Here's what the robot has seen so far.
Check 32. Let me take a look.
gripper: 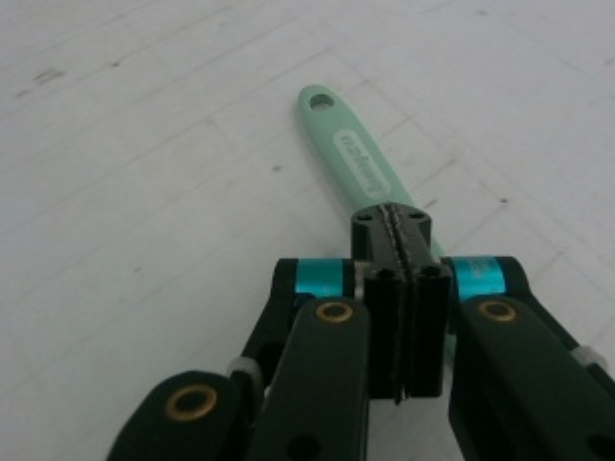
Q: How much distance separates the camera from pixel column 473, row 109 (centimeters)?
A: 13.1
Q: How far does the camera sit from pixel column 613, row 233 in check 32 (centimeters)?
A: 11.0
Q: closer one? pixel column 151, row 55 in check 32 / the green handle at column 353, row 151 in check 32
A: green handle at column 353, row 151 in check 32
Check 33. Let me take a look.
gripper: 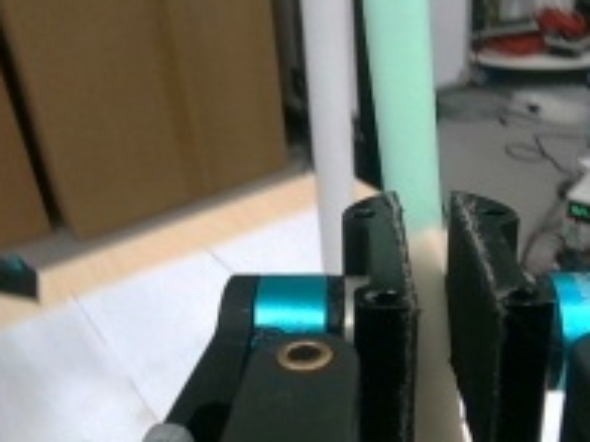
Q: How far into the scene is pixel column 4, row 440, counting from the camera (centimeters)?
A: 46.8
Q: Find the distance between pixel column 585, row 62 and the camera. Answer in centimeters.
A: 264.9
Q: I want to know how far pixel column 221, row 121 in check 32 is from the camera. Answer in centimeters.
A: 13.2
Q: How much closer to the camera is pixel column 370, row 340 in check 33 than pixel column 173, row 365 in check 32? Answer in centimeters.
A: 2.6
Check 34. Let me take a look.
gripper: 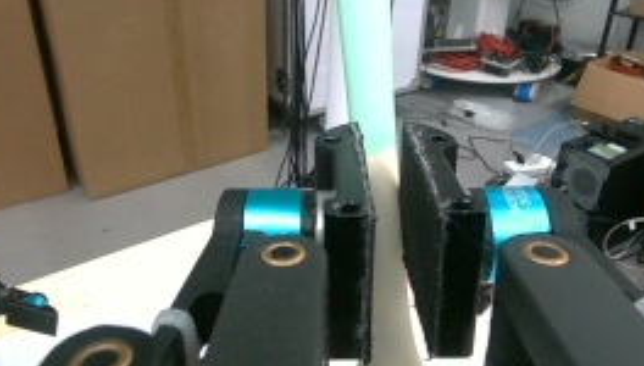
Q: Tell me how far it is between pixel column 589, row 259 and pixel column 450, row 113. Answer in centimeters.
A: 267.8
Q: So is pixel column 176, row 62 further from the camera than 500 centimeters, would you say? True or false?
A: False.
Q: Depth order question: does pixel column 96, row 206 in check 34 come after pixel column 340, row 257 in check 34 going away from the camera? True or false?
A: True.
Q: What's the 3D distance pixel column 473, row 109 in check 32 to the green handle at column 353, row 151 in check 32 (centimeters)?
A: 4.4
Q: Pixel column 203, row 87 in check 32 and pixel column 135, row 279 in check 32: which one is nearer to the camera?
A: pixel column 135, row 279 in check 32
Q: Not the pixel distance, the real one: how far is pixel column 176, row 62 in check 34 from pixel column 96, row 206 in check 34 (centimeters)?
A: 60.1
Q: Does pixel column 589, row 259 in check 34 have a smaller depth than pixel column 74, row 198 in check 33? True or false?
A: True.
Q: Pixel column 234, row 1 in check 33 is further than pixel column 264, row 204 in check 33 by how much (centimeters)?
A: 130.7
